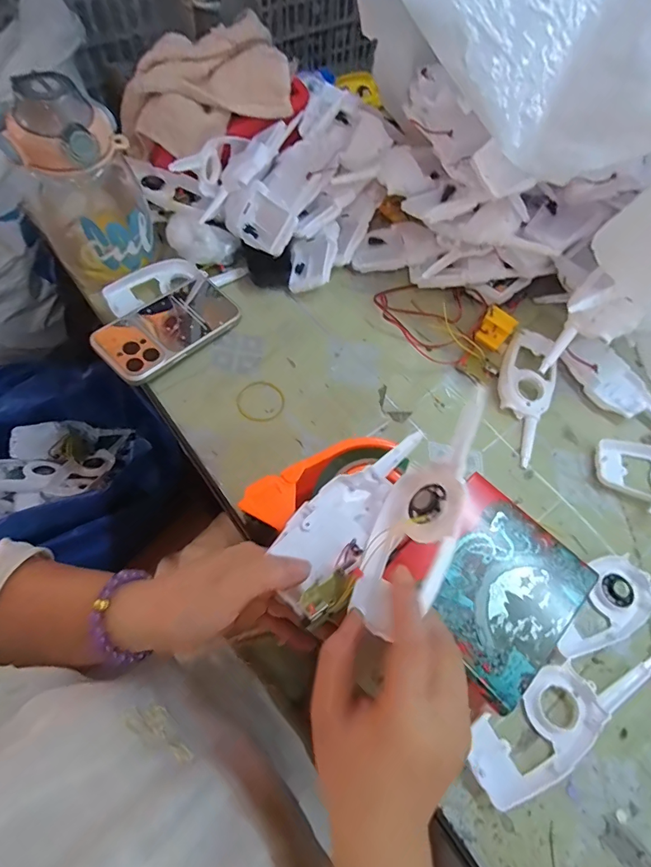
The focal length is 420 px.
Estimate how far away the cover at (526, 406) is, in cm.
45.5
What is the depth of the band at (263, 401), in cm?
43.9
